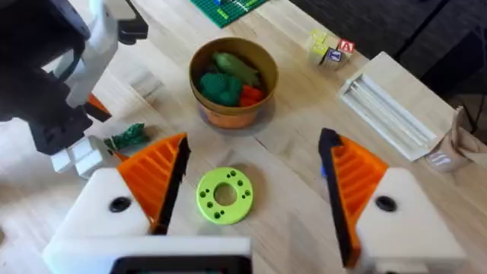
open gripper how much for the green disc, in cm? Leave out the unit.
8.9

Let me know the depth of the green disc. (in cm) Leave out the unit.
45.7

